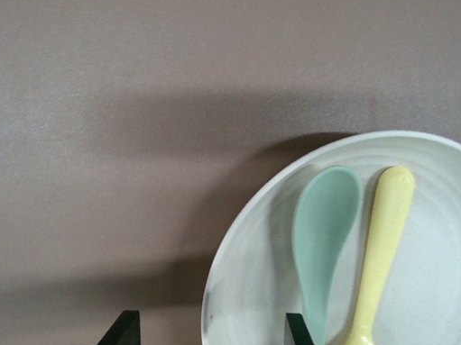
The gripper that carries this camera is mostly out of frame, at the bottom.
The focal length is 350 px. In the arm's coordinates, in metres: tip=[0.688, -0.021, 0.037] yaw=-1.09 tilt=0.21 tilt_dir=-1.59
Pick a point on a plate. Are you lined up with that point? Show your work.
Plate: pixel (448, 319)
Going straight down, the gripper lands at: (207, 319)
Error right in the picture ≈ 0.165 m
Error up in the picture ≈ -0.029 m
Picture right, in the arm's axes = (cos(yaw), sin(yaw)) = (cos(-1.09), sin(-1.09)) = (0.462, -0.887)
Picture up, in the arm's axes = (-sin(yaw), cos(yaw)) = (0.887, 0.462)
Move = error right × picture right + error up × picture up = 0.165 × (0.462, -0.887) + (-0.029) × (0.887, 0.462) = (0.051, -0.160) m
Goal = tip + move = (0.688, -0.021) + (0.051, -0.160) = (0.739, -0.181) m
Length of the move = √(0.051² + (-0.160)²) = 0.168 m
Lined up (within 0.02 m)? 0.168 ≥ 0.02, so no
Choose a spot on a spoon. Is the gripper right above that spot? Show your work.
Spoon: pixel (396, 184)
Going straight down, the gripper lands at: (207, 319)
Error right in the picture ≈ 0.111 m
Error up in the picture ≈ 0.066 m
Picture right, in the arm's axes = (cos(yaw), sin(yaw)) = (cos(-1.09), sin(-1.09)) = (0.462, -0.887)
Picture up, in the arm's axes = (-sin(yaw), cos(yaw)) = (0.887, 0.462)
Move = error right × picture right + error up × picture up = 0.111 × (0.462, -0.887) + 0.066 × (0.887, 0.462) = (0.110, -0.068) m
Goal = tip + move = (0.688, -0.021) + (0.110, -0.068) = (0.798, -0.089) m
Length of the move = √(0.110² + (-0.068)²) = 0.129 m
Lined up (within 0.02 m)? 0.129 ≥ 0.02, so no
